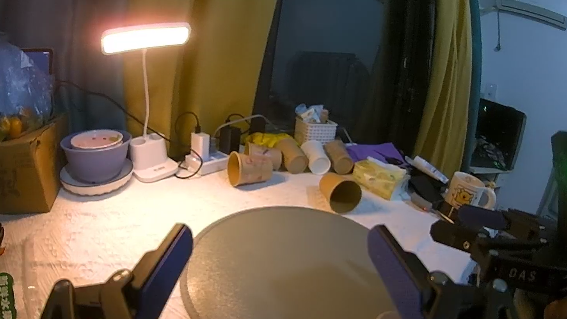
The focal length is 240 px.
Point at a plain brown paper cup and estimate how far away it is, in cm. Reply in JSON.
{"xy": [294, 158], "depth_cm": 58.6}
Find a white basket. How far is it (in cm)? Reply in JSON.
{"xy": [324, 132], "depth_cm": 66.8}
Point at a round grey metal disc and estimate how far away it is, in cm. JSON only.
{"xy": [283, 289], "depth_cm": 25.9}
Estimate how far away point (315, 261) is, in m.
0.313
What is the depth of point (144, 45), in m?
0.317
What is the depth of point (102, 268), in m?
0.221
